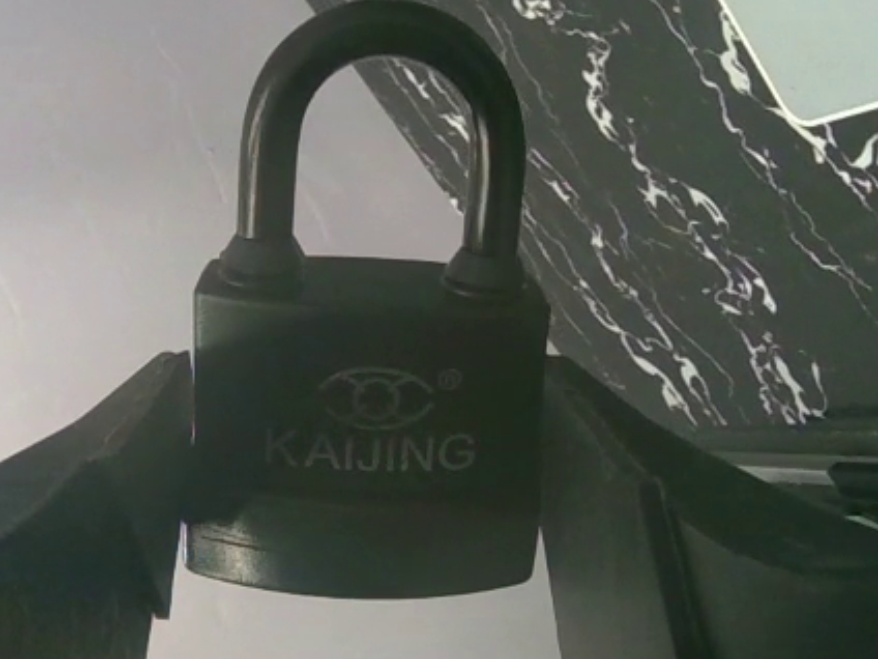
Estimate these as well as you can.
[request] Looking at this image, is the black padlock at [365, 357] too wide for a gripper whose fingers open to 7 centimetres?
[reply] No
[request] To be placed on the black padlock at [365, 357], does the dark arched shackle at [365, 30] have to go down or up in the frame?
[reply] Down
